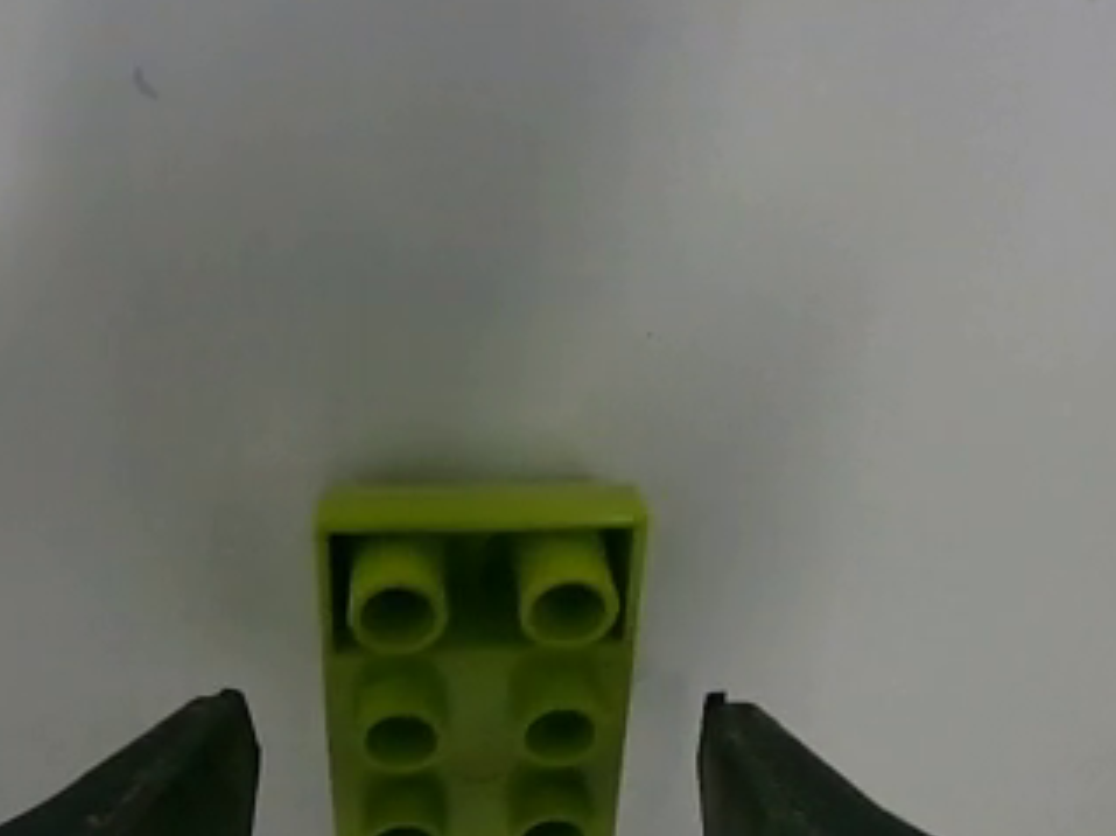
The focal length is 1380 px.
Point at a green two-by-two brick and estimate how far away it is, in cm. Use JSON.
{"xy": [477, 606], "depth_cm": 13.4}
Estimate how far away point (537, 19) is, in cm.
11.8
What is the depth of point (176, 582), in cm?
15.1
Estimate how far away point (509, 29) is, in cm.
11.9
